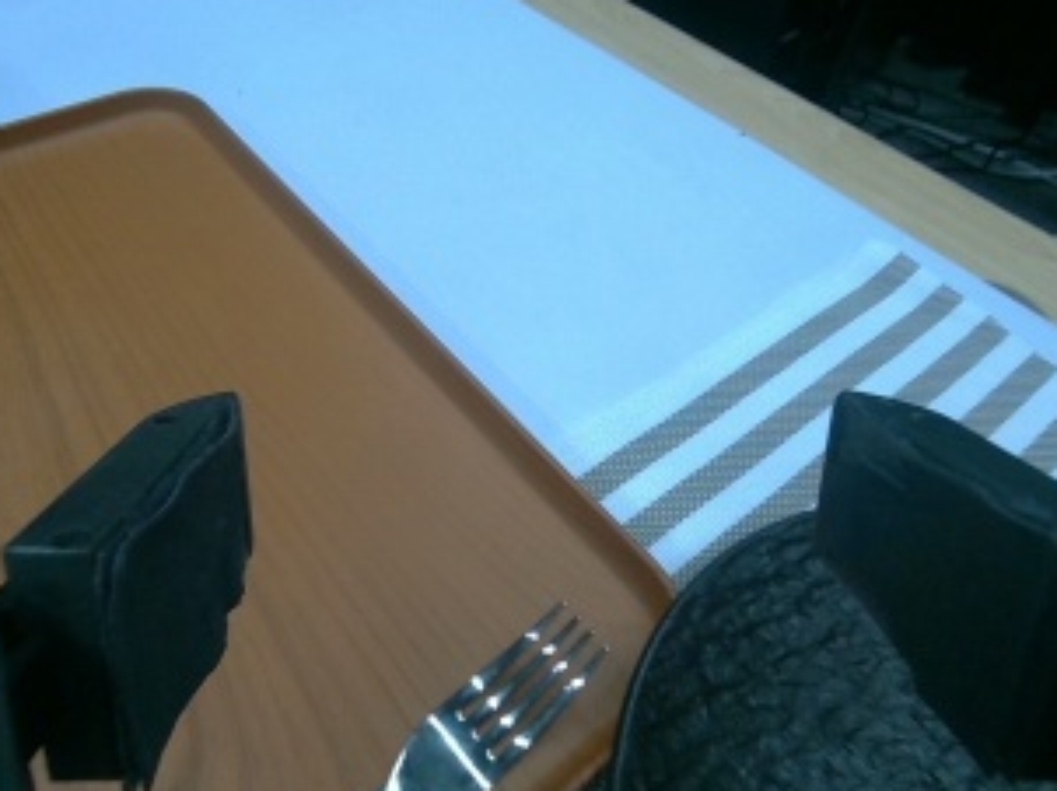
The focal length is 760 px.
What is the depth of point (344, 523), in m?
0.25
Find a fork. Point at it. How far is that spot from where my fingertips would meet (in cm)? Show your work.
Where the fingertips would meet: pixel (524, 432), depth: about 11.2 cm
Fork: pixel (477, 733), depth: about 20.8 cm
Ahead = object depth - fingertip depth = 20.8 - 11.2 = 9.6 cm
Right of the fingertips: about -0.5 cm
Down from the fingertips: about 8.8 cm
Distance = sqrt(ahead^2 + right^2 + down^2) = sqrt(9.6^2 + (-0.5)^2 + 8.8^2) = 13.0 cm
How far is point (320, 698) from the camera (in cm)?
21.3
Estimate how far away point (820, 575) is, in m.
0.23
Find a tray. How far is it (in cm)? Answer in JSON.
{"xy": [61, 274], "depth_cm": 31.6}
